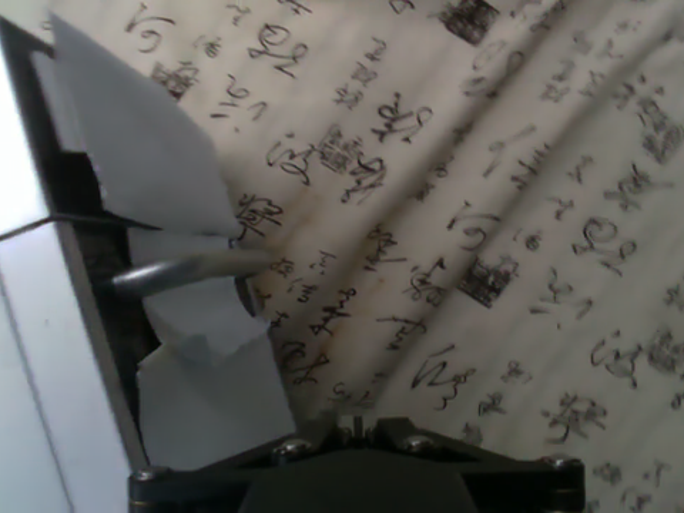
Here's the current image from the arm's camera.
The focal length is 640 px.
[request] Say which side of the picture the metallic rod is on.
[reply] The left side
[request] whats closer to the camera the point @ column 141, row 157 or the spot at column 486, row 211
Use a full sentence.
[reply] Weighing the point @ column 141, row 157 against the spot at column 486, row 211 for camera distance, the nearer is the point @ column 141, row 157.
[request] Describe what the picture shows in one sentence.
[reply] A robot gripper is pointed at a pale, creased surface printed with dark calligraphy-like markings, with a white and silver object, gray sheet-like pieces and a metallic rod on the left.
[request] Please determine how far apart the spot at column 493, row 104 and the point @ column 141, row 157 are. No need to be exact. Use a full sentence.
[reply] The distance separating the spot at column 493, row 104 and the point @ column 141, row 157 is roughly 27 cm.
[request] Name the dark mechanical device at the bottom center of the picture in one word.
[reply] Gripper
